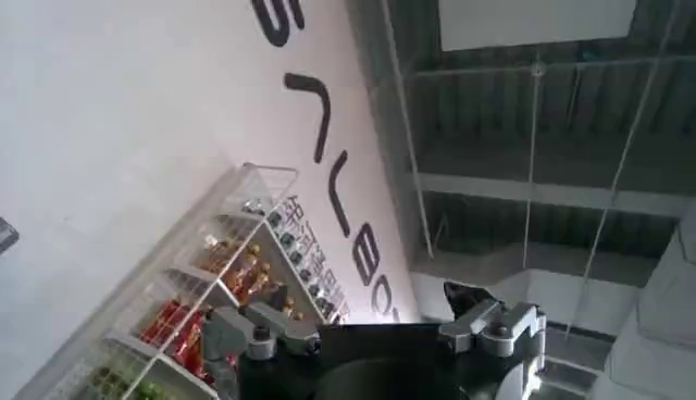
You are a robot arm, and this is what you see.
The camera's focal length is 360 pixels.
- So is the bright light panel at (538, 20) further from the camera than 2m, would you say? Answer yes or no.
- no
- how far is the grey ribbed ceiling at (522, 130) from the white wall at (120, 152) in real life
Round it.
- About 2.3m, straight-line.
- What's the z-distance of the white wall at (120, 152) from the camera? Round it.
- 0.9m or so.
- From pixel (592, 297), how far is the bright light panel at (538, 20)? Round it.
- It's about 2.0m.
- Estimate the true distance between pixel (119, 205) and pixel (11, 261). Round it.
- Just about 0.2m.
- how far is it pixel (510, 194) to pixel (187, 107)
Round it.
- Best guess: 1.9m.
- Distance of the grey ribbed ceiling at (522, 130) from camera < 1m? Answer yes or no.
- no
- Given pixel (119, 205) and pixel (510, 194), return the one farther from the camera.
- Looks like pixel (510, 194).
